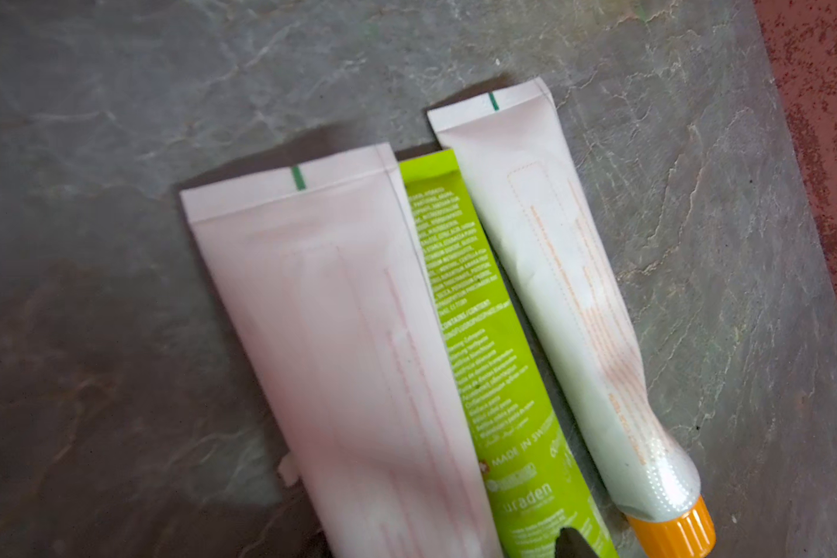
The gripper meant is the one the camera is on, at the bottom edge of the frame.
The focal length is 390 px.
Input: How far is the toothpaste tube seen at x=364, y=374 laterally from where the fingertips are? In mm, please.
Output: 18 mm to the left
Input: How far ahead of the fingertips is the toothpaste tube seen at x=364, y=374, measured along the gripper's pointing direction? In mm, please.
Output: 11 mm
